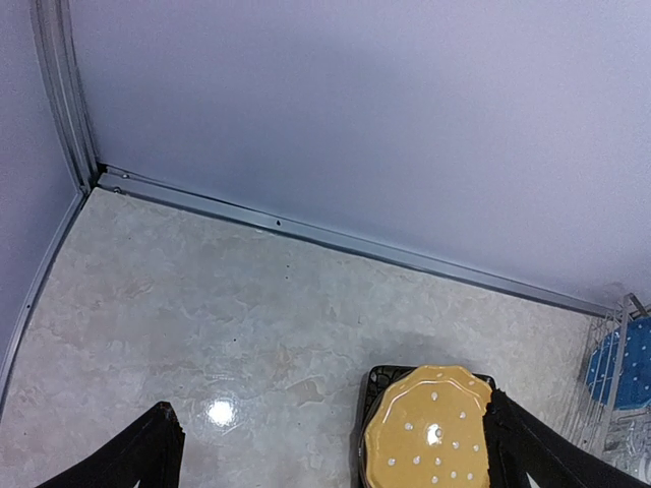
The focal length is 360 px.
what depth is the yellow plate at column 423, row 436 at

34.7 cm.

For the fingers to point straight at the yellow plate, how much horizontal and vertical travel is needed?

10.6 cm right / 25.5 cm down.

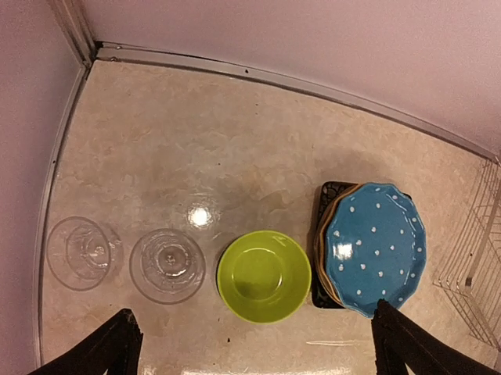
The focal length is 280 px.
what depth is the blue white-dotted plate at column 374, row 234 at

37.6 cm.

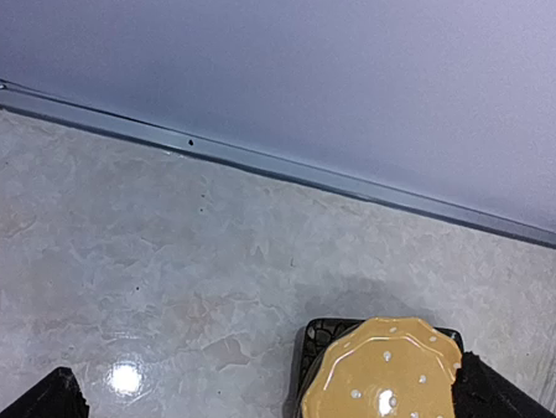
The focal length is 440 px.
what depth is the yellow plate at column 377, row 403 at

34.4 cm.

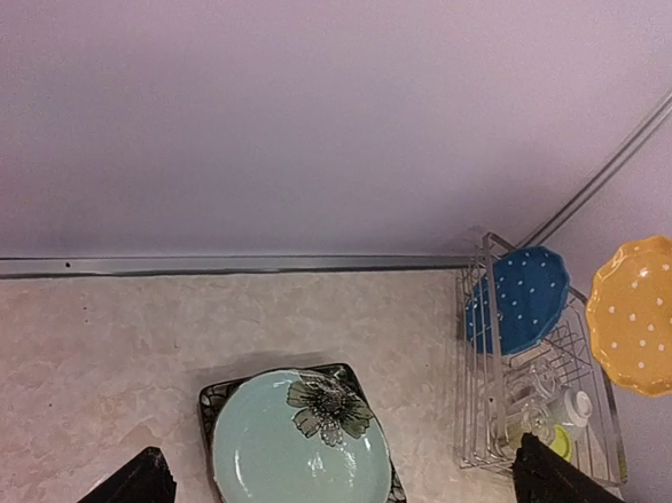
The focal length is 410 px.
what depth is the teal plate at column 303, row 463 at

38.3 cm.

